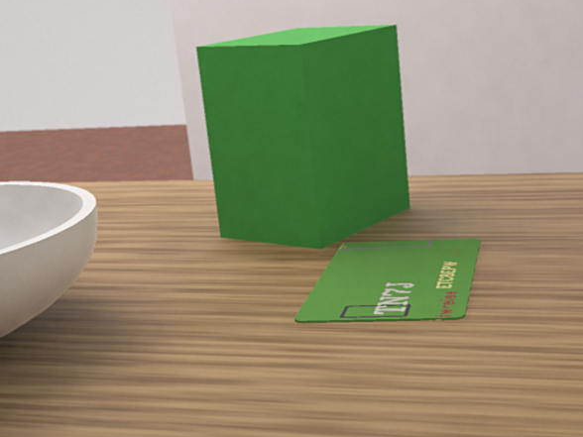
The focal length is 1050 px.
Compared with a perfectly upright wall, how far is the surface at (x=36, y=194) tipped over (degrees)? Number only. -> 2
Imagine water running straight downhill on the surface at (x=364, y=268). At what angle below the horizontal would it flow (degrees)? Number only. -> 0
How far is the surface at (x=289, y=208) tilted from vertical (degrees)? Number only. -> 0
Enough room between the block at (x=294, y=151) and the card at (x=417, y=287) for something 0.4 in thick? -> No.
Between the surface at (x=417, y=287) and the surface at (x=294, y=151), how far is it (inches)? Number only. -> 3.3
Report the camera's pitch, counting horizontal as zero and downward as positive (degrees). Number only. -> 14
